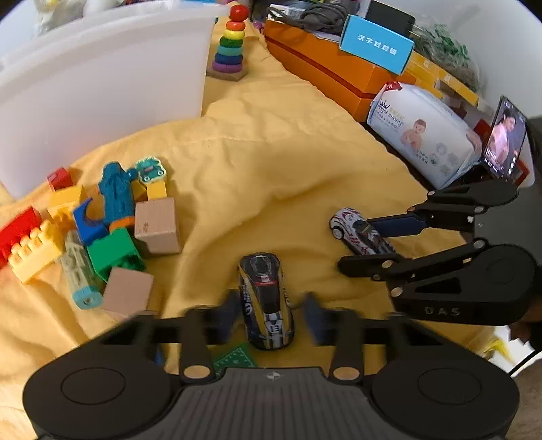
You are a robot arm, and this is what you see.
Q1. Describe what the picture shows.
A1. A black robot gripper reaches for a dark patterned cylindrical object on a cloth-covered surface scattered with colourful toy blocks, with a white bin and some boxes further back.

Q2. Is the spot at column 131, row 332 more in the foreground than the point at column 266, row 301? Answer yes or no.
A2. Yes

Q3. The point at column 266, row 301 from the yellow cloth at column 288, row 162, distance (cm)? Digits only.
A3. 14.5

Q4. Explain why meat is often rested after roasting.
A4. Resting lets the juices settle back through the meat so that fewer run out when it is carved.

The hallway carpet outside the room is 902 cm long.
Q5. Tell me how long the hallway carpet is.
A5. The hallway carpet is 902 cm long.

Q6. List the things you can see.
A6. I can see toy blocks, a ring stacker, a white bin, two dark patterned cylindrical objects, a pack with a baby's picture, some boxes, a phone and black robot grippers on a yellow-orange cloth.

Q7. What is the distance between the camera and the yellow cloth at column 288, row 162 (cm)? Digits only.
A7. 23.2

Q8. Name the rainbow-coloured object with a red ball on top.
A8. A toy ring stacker.

